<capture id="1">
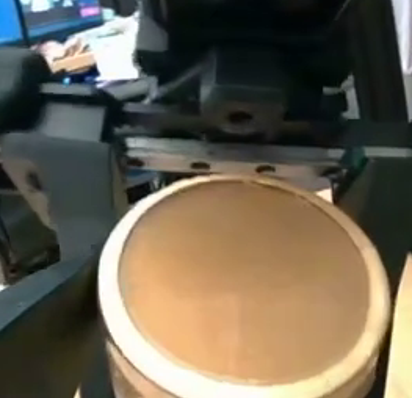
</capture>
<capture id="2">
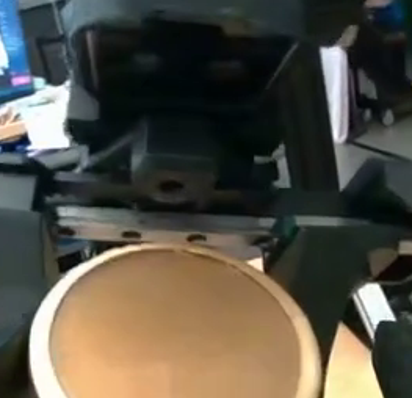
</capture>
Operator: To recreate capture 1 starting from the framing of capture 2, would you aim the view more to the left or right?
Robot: Left
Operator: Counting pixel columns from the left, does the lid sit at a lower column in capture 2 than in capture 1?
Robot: Yes
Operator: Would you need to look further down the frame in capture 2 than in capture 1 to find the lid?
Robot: Yes
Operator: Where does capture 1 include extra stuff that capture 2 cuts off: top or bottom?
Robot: Bottom
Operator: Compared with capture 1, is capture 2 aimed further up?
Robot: Yes
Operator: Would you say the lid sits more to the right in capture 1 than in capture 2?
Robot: Yes
